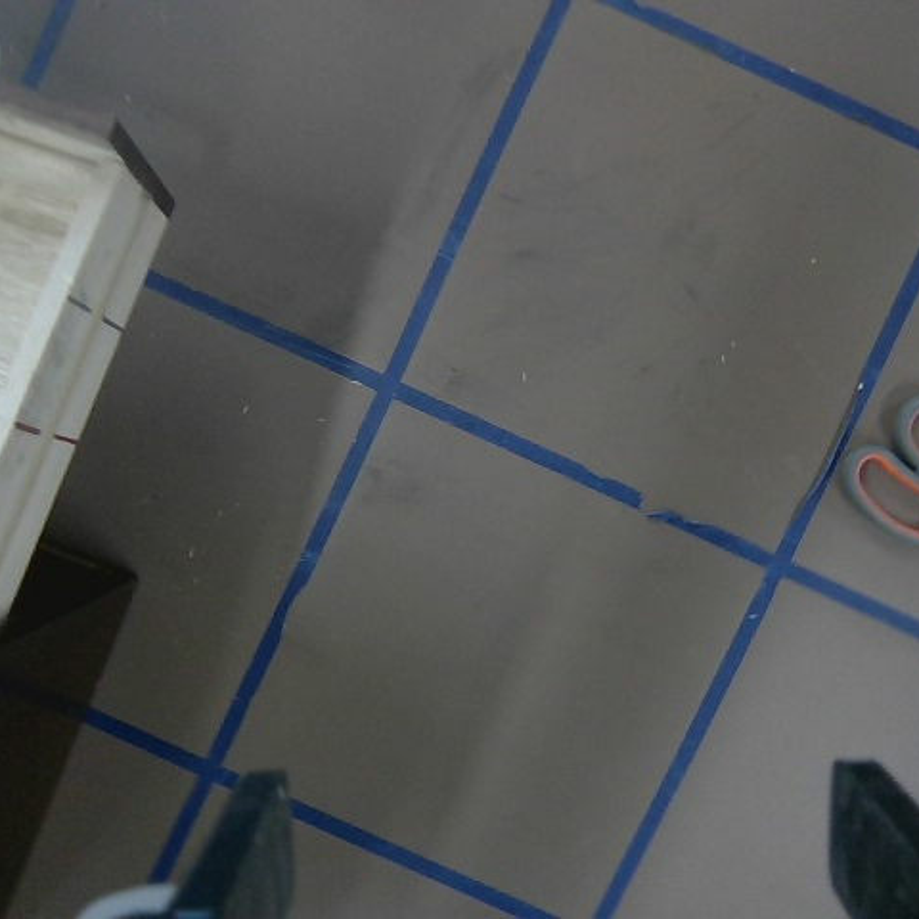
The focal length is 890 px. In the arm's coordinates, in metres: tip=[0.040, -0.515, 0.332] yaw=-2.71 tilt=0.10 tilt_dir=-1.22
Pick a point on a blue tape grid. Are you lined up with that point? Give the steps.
Blue tape grid: pixel (389, 383)
Going straight down, the gripper lands at: (511, 564)
Offset right in the picture ≈ -0.065 m
Offset up in the picture ≈ 0.100 m
Picture right, in the arm's axes = (cos(yaw), sin(yaw)) = (cos(-2.71), sin(-2.71)) = (-0.908, -0.418)
Picture up, in the arm's axes = (-sin(yaw), cos(yaw)) = (0.418, -0.908)
Move = offset right × picture right + offset up × picture up = -0.065 × (-0.908, -0.418) + 0.100 × (0.418, -0.908) = (0.101, -0.064) m
Target = tip + move = (0.040, -0.515) + (0.101, -0.064) = (0.141, -0.579) m
Length of the move = √(0.101² + (-0.064)²) = 0.120 m
Lined up (within 0.02 m)? 0.120 ≥ 0.02, so no
